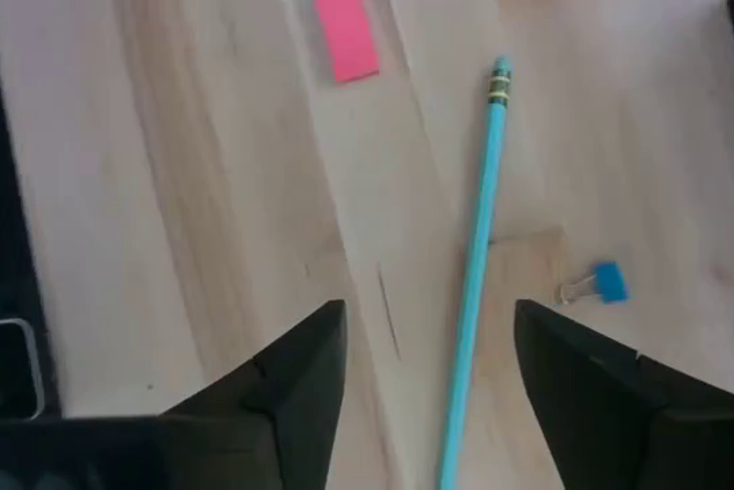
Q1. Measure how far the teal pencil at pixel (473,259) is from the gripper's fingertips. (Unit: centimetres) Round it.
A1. ~7 cm

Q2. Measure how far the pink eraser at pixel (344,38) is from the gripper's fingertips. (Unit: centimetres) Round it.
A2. ~14 cm

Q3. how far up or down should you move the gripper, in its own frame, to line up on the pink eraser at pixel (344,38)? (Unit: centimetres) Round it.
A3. up 7 cm

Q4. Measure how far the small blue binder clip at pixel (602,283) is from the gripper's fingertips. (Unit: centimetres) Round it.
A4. ~9 cm

